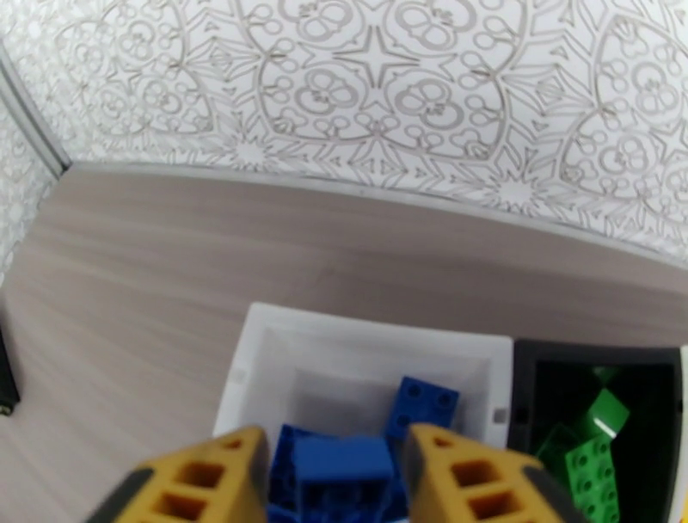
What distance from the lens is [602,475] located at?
123 millimetres

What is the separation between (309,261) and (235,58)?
170 mm

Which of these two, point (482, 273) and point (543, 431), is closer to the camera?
point (543, 431)

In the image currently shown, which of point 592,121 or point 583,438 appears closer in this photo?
point 583,438

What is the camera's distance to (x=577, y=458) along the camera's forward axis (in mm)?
131

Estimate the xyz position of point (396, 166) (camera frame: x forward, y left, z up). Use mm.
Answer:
(294, -47, 82)

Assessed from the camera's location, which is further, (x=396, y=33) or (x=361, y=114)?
(x=361, y=114)

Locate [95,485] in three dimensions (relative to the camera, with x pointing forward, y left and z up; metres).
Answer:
(0.179, 0.190, -0.171)

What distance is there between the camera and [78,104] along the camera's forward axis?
303mm

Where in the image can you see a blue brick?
(336, 460)

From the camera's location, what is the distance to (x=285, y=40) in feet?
0.701

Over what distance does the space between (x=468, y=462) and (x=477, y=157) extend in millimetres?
243

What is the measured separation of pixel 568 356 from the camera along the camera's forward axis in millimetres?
132

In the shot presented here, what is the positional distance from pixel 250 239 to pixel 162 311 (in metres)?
0.092

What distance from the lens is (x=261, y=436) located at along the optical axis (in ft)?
0.273

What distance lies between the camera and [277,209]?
293 millimetres

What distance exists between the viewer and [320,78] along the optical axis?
0.237 meters

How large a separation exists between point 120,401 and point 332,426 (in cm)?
16.2
